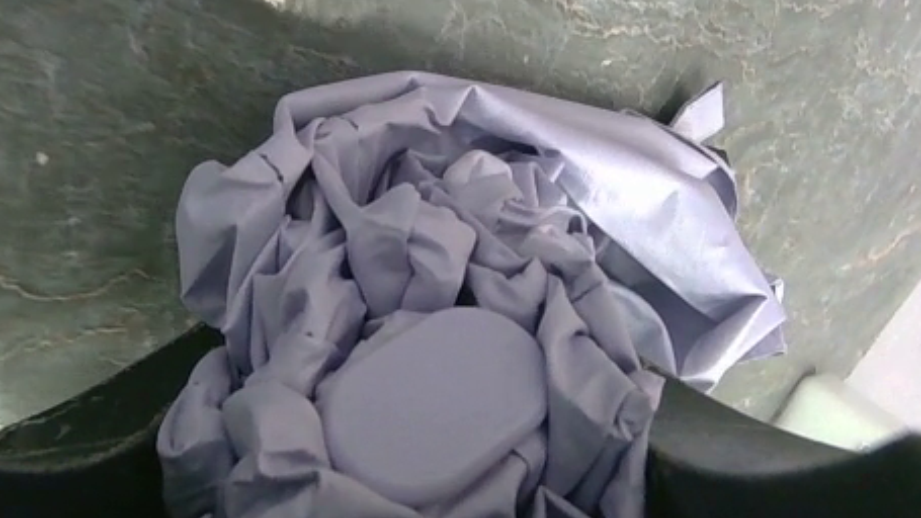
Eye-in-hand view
**Question:** Could you work out how far sideways the hand has to go to line up with the umbrella near 444,365?
**Answer:** Right: 0.6 centimetres.

**Question:** Give me the range from the camera to the umbrella near 444,365.
**Answer:** 9.1 centimetres.

